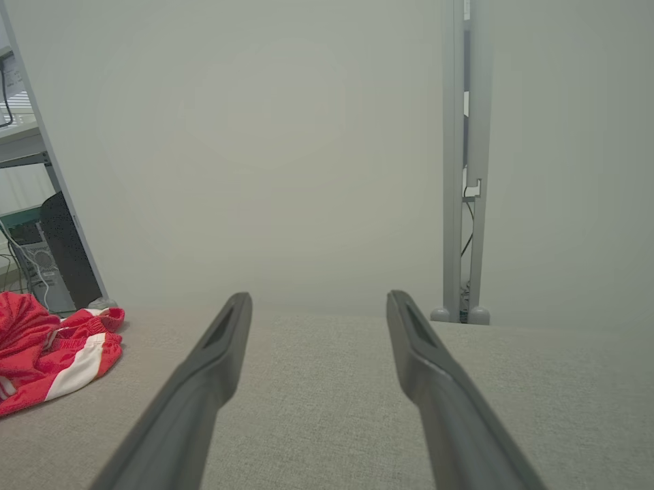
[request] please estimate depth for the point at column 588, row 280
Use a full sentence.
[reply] From the lens, the point at column 588, row 280 is about 60.4 cm away.
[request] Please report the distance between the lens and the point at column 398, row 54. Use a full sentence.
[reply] The distance from the camera to the point at column 398, row 54 comes out to 59.4 cm.
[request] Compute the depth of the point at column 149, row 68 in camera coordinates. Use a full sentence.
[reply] The camera sees the point at column 149, row 68 at a depth of 72.6 cm.
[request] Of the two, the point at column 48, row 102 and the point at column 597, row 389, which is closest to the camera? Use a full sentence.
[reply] Looking at the point at column 48, row 102 and the point at column 597, row 389, the camera sits closer to the point at column 597, row 389.
